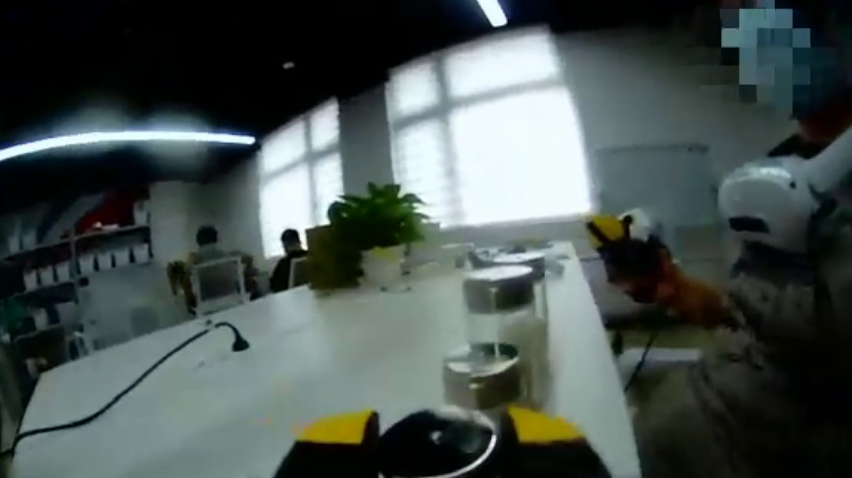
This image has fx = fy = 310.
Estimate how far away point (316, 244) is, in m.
1.152
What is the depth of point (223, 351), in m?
0.492
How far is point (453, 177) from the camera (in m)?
2.669
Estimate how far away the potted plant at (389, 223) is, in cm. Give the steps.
Real size ~ 30.0 cm
Opposite edges: (356, 248), (420, 201)
Size in the image = sqrt((420 - 356)**2 + (248 - 201)**2) = 79 px
Depth = focal length * real size / size in the image = 310 * 30.0 / 79 = 117.7 cm
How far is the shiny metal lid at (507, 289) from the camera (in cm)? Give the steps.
Real size ~ 5.2 cm
Opposite edges: (463, 289), (533, 289)
Size in the image = 533 - 463 = 70 px
Depth = focal length * real size / size in the image = 310 * 5.2 / 70 = 23.0 cm
